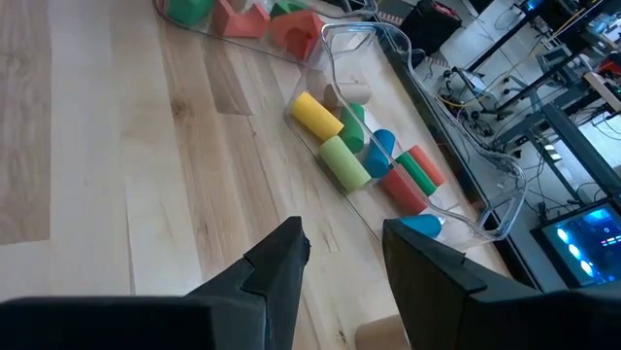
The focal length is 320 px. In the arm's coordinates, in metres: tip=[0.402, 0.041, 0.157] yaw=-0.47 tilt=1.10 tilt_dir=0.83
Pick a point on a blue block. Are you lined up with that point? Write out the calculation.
Blue block: pixel (375, 163)
Spot straight below the gripper: (224, 329)
Offset right in the image ≈ 0.137 m
Offset up in the image ≈ 0.188 m
Image right, in the arm's axes = (cos(yaw), sin(yaw)) = (cos(-0.47), sin(-0.47)) = (0.892, -0.453)
Image up, in the arm's axes = (-sin(yaw), cos(yaw)) = (0.453, 0.892)
Move = offset right × image right + offset up × image up = 0.137 × (0.892, -0.453) + 0.188 × (0.453, 0.892) = (0.207, 0.106) m
Goal = tip + move = (0.402, 0.041) + (0.207, 0.106) = (0.609, 0.147) m
Length of the move = √(0.207² + 0.106²) = 0.233 m
Lined up (within 0.02 m)? 0.233 ≥ 0.02, so no
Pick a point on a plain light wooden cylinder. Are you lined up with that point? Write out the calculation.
Plain light wooden cylinder: pixel (380, 334)
Spot straight below the gripper: (224, 329)
Offset right in the image ≈ 0.116 m
Offset up in the image ≈ 0.003 m
Image right, in the arm's axes = (cos(yaw), sin(yaw)) = (cos(-0.47), sin(-0.47)) = (0.892, -0.453)
Image up, in the arm's axes = (-sin(yaw), cos(yaw)) = (0.453, 0.892)
Move = offset right × image right + offset up × image up = 0.116 × (0.892, -0.453) + 0.003 × (0.453, 0.892) = (0.105, -0.050) m
Goal = tip + move = (0.402, 0.041) + (0.105, -0.050) = (0.507, -0.009) m
Length of the move = √(0.105² + (-0.050)²) = 0.116 m
Lined up (within 0.02 m)? 0.116 ≥ 0.02, so no
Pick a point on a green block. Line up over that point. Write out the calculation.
Green block: pixel (186, 14)
Spot straight below the gripper: (224, 329)
Offset right in the image ≈ -0.110 m
Offset up in the image ≈ 0.314 m
Image right, in the arm's axes = (cos(yaw), sin(yaw)) = (cos(-0.47), sin(-0.47)) = (0.892, -0.453)
Image up, in the arm's axes = (-sin(yaw), cos(yaw)) = (0.453, 0.892)
Move = offset right × image right + offset up × image up = -0.110 × (0.892, -0.453) + 0.314 × (0.453, 0.892) = (0.044, 0.330) m
Goal = tip + move = (0.402, 0.041) + (0.044, 0.330) = (0.446, 0.371) m
Length of the move = √(0.044² + 0.330²) = 0.333 m
Lined up already (within 0.02 m)? 0.333 ≥ 0.02, so no
